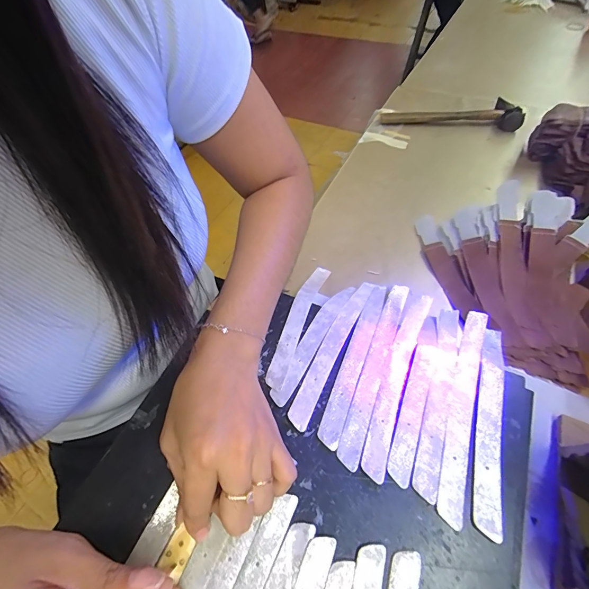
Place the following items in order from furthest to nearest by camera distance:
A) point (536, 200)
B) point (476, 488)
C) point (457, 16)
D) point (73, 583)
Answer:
point (457, 16), point (536, 200), point (476, 488), point (73, 583)

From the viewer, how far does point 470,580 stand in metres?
0.214

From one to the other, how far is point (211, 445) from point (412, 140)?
23.84 inches

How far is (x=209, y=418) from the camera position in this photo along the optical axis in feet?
0.694

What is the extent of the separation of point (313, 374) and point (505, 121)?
613mm

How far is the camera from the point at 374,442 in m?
0.264

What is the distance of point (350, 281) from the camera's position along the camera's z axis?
0.415 meters

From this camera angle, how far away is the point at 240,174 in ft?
1.011

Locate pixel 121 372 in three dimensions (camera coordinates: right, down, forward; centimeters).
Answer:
(-14.6, 6.6, 27.7)

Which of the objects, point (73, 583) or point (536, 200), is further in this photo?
point (536, 200)

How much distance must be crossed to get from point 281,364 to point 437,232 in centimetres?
28.8

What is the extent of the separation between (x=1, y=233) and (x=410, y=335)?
1.017 feet

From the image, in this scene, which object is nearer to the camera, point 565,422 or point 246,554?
point 246,554

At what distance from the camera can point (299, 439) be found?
27.0 centimetres

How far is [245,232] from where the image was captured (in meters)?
0.319

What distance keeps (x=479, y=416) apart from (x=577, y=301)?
0.211 meters

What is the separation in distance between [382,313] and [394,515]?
0.569ft

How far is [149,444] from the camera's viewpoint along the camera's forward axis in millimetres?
272

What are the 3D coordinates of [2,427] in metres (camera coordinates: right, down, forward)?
(-0.159, 0.072, 0.178)

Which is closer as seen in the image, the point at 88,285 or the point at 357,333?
the point at 88,285

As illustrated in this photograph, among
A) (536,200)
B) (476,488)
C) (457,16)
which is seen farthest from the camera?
(457,16)

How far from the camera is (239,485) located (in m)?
0.203

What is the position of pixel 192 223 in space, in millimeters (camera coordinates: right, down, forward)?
(-72, -50, 231)
